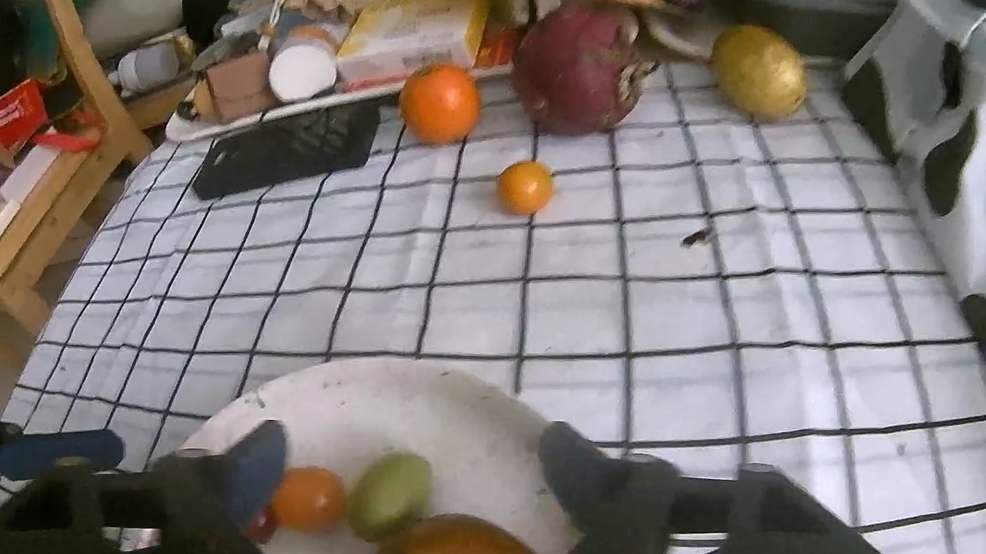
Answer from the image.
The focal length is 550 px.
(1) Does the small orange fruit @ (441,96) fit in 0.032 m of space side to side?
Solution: no
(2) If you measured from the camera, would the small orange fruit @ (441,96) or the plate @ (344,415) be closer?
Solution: the plate
